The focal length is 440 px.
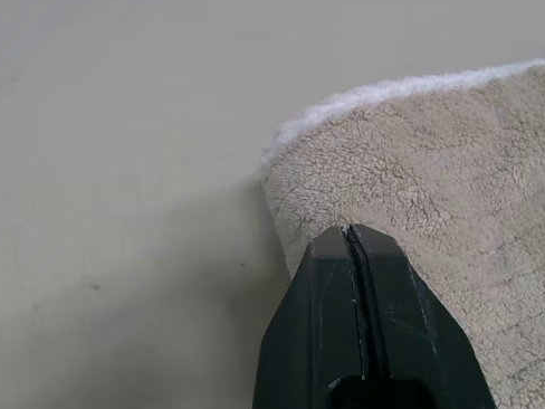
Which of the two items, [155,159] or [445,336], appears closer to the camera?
[445,336]

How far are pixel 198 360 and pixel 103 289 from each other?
46 mm

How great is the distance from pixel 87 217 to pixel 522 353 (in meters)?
0.161

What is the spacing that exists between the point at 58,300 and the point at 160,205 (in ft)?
0.171

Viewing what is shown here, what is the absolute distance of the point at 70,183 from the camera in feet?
0.656

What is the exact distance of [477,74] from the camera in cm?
14.2

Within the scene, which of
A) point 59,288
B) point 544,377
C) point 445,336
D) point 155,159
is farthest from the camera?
point 155,159

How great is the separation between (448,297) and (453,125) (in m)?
0.052

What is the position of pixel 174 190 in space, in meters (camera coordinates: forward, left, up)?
(0.193, 0.042, 0.006)

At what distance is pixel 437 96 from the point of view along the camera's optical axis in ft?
0.426

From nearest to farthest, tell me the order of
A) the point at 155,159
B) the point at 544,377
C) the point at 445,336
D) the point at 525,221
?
the point at 445,336, the point at 544,377, the point at 525,221, the point at 155,159

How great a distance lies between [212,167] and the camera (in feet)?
0.664

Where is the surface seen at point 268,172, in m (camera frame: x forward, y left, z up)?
(0.127, 0.001, 0.009)

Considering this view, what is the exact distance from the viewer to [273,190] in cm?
12.3

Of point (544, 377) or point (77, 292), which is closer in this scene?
point (544, 377)

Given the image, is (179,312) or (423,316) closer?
(423,316)

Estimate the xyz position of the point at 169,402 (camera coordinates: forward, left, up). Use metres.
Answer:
(0.129, 0.030, -0.057)

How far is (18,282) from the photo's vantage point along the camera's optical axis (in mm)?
164

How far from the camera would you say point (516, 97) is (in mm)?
138

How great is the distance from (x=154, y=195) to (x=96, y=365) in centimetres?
7.6

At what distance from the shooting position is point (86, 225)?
18.2cm

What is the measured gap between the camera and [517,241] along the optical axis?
0.392 ft

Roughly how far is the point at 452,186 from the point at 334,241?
0.058m
